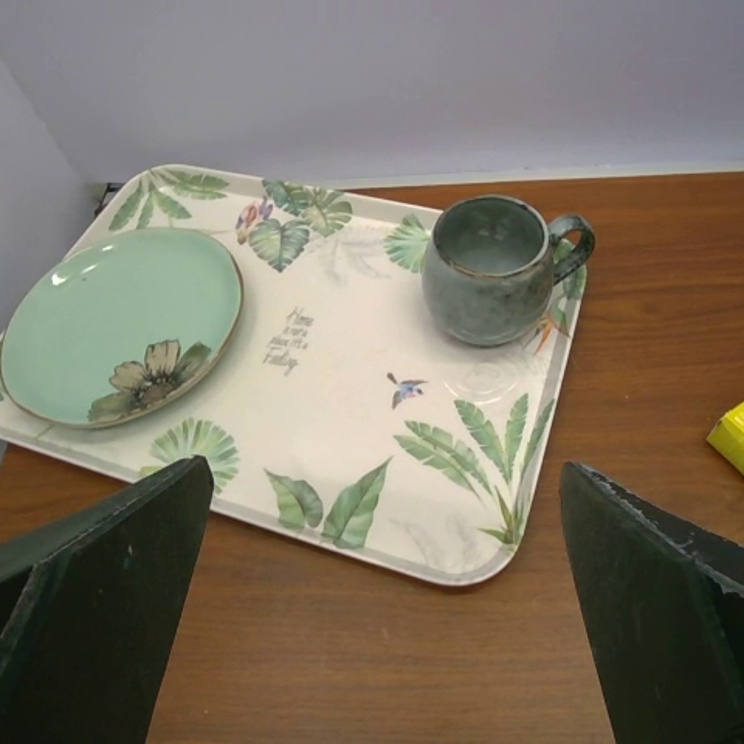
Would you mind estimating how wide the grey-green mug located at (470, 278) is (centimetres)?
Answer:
That'd be about 9.1 cm.
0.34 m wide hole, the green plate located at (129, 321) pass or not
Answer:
yes
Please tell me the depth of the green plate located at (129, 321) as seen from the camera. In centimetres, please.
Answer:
About 49.5 cm.
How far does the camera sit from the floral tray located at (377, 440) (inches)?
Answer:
Its depth is about 17.1 in.
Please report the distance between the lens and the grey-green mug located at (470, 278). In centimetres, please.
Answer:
39.9 cm from the camera.
